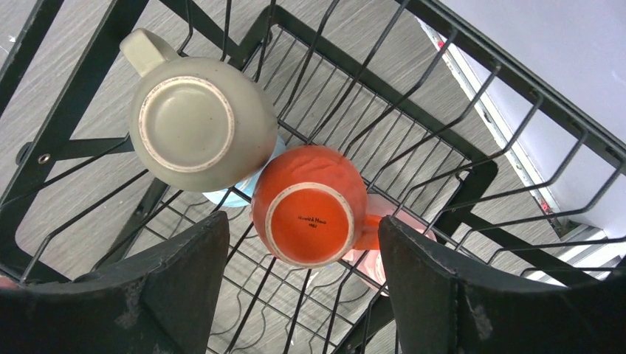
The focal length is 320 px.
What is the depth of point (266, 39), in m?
0.333
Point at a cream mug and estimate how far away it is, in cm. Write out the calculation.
Pixel: (203, 130)
Endpoints: (162, 180), (212, 59)
Span in the image = √((212 - 162)² + (180 - 59)²) = 131 px
Real span ≈ 5.7 cm
Depth = focal length × real span / span in the image = 320 × 5.7 / 131 = 13.9 cm
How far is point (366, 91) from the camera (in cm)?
35.5
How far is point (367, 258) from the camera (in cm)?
26.3
